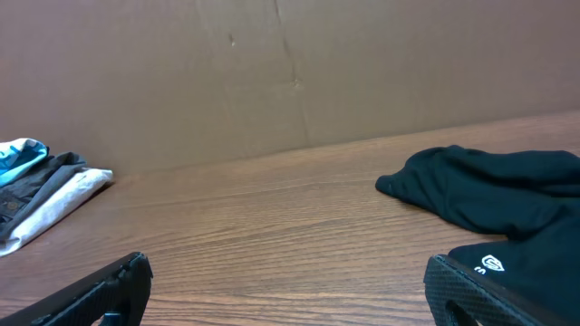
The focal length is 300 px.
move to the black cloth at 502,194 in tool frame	Right 254 mm, down 107 mm and forward 229 mm.
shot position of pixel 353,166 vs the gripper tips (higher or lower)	Higher.
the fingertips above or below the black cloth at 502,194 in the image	Below.
